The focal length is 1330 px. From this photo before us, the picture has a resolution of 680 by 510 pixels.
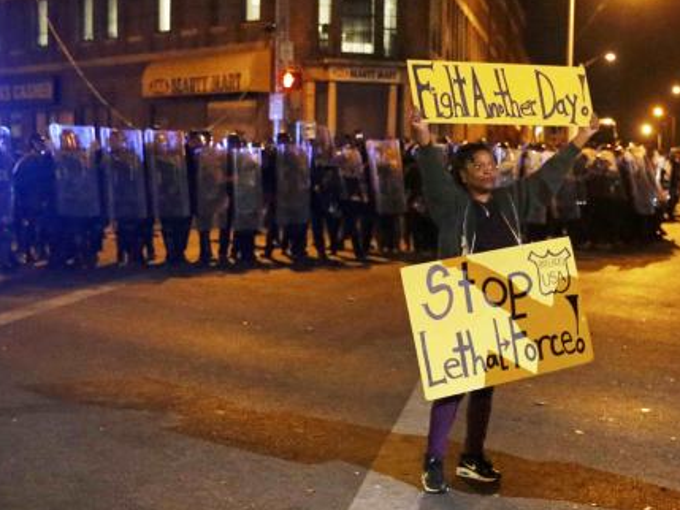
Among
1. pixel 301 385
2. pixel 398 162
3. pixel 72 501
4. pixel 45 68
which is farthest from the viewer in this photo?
pixel 45 68

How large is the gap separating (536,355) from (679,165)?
30973mm

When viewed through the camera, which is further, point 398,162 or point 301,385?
point 398,162

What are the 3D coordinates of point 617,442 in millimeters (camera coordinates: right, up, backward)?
(1614, -1094, -7618)

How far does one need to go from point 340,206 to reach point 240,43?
21114mm

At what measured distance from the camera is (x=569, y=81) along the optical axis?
343 inches

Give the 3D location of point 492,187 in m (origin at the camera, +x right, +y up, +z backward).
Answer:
(0.75, 0.33, -6.52)

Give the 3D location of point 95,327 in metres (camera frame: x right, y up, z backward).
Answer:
(-2.21, -0.66, -12.25)

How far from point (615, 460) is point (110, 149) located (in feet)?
38.2

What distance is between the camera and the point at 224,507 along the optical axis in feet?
20.3

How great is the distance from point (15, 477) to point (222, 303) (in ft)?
24.0

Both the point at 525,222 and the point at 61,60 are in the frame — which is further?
the point at 61,60

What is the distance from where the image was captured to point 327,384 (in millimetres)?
9454

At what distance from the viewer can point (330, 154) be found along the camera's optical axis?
62.8ft

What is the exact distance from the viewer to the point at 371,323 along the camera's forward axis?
12622mm

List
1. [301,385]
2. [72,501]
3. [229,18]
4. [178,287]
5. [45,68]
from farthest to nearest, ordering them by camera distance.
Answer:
1. [45,68]
2. [229,18]
3. [178,287]
4. [301,385]
5. [72,501]

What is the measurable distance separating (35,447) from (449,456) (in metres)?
2.28

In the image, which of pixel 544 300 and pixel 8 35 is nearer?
pixel 544 300

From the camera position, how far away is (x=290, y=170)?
18669mm

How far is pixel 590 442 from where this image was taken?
25.0 ft

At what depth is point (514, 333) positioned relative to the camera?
6.47 metres

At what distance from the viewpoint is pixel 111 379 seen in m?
9.55

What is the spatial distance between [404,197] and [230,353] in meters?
9.80
